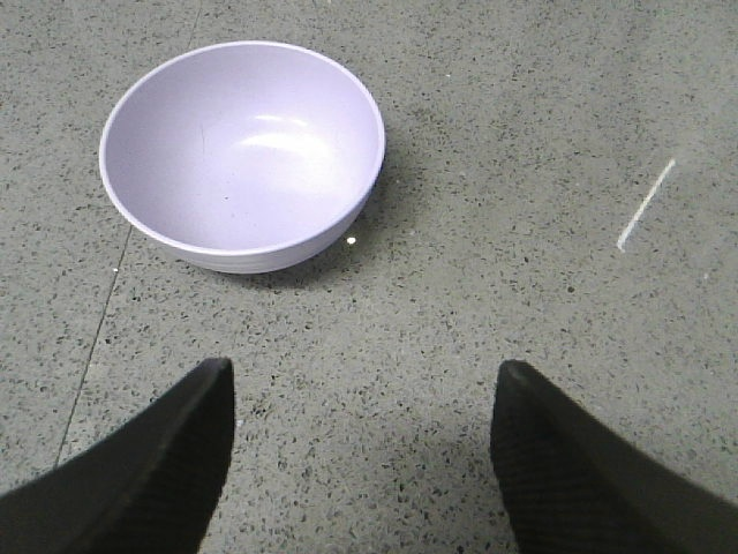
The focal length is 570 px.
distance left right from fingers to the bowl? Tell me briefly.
From here, 6.9 cm left.
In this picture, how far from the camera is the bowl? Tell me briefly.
I'd estimate 32.5 cm.
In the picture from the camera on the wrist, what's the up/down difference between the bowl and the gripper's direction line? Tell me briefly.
1.0 cm up.
